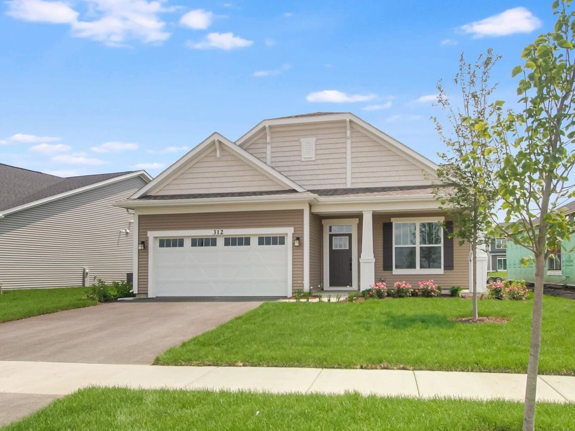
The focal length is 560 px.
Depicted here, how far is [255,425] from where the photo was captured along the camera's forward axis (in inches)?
212

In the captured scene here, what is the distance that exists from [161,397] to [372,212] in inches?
486

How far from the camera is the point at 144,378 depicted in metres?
8.19

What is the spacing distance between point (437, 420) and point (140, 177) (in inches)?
1038

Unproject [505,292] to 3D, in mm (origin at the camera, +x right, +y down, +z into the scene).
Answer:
(5998, 2123, 15684)

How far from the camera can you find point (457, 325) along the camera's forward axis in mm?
10848

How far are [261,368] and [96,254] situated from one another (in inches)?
807

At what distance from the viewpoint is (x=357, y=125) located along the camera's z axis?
1937cm

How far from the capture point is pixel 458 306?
13.4 metres

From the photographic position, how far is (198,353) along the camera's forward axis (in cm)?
959

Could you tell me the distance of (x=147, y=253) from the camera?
18621 mm

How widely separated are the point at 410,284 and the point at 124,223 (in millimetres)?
16841

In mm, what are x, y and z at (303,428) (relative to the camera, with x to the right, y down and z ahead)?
(145, 1971, 5255)

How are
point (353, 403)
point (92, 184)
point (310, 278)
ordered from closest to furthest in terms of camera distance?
point (353, 403), point (310, 278), point (92, 184)

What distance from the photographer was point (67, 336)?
11927mm

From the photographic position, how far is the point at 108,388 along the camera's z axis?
7.29m

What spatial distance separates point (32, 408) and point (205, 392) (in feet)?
6.88

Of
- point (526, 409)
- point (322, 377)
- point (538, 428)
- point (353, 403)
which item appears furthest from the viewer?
point (322, 377)

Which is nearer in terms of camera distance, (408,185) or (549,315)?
(549,315)

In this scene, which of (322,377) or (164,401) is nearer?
(164,401)

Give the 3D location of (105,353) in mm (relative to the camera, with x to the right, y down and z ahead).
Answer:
(-3342, 2525, 10280)

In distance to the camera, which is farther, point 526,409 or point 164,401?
point 164,401

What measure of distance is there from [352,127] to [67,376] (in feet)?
44.1
